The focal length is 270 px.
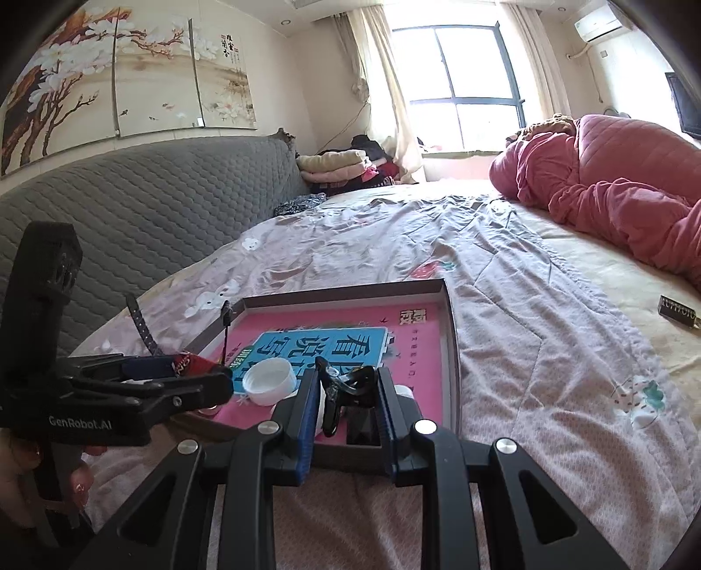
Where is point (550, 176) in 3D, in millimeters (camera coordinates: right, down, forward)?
(596, -382, 552)

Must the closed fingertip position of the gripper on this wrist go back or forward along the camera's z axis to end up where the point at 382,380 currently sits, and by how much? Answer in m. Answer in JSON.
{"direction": "back", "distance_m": 0.025}

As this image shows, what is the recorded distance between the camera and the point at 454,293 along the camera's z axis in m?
0.339

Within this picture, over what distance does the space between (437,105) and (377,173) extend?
196.0 centimetres

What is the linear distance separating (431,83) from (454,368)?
12.368 feet

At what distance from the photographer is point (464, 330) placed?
0.267 meters

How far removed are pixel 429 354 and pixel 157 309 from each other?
1.905ft

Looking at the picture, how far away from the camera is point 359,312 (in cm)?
34.1

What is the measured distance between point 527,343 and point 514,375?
0.159 ft

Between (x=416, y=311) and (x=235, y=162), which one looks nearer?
(x=416, y=311)

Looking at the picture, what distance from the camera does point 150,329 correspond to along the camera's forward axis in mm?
428

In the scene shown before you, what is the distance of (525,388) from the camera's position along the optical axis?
0.599 ft

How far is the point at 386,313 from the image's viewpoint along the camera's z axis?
326 millimetres

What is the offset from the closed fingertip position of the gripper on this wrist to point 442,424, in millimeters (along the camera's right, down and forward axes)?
(66, 46, 40)

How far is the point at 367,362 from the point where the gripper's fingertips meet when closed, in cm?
12.6

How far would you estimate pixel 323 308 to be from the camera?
14.53 inches

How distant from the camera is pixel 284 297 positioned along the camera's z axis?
385mm

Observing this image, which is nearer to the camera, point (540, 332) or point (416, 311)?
point (540, 332)

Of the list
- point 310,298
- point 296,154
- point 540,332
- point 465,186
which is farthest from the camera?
point 296,154

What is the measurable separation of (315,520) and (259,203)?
1.466m

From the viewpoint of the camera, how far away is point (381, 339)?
28.2 centimetres

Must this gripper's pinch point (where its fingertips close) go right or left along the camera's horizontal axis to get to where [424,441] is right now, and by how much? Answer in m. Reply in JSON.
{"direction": "right", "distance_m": 0.021}

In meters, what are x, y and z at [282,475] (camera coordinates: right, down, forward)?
(-0.018, 0.047, 0.063)

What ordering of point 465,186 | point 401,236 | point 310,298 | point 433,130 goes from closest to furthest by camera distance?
point 310,298
point 401,236
point 465,186
point 433,130

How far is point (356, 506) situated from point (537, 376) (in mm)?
180

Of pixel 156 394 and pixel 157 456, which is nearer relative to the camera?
pixel 156 394

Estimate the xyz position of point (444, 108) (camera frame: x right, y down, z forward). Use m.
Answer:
(1.218, -2.506, 2.565)
